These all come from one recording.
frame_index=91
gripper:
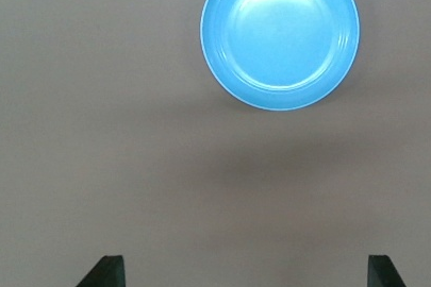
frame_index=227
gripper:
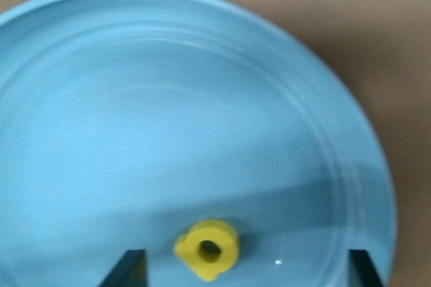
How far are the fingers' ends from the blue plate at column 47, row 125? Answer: 10.3 centimetres
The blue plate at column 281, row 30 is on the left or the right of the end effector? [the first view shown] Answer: right
